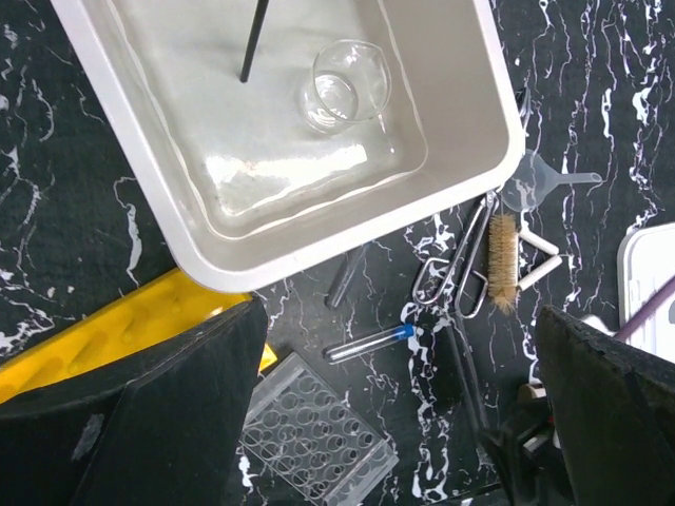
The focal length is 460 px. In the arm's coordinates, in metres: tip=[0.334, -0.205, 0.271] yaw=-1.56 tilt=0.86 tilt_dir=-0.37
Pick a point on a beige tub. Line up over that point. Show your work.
Beige tub: at (471, 105)
Going straight down, the gripper lands at: (279, 252)
Error right in the image ≈ 0.107 m
Error up in the image ≈ 0.103 m
Image right, in the arm's axes = (cos(yaw), sin(yaw)) = (cos(-1.56), sin(-1.56)) = (0.011, -1.000)
Image up, in the arm's axes = (-sin(yaw), cos(yaw)) = (1.000, 0.011)
Move = error right · image right + error up · image up = 0.107 · (0.011, -1.000) + 0.103 · (1.000, 0.011) = (0.104, -0.106) m
Goal = tip + move = (0.334, -0.205) + (0.104, -0.106) = (0.438, -0.311) m
Length of the move = √(0.104² + (-0.106)²) = 0.148 m
Lined up before moving (within 0.02 m)? 0.148 ≥ 0.02, so no
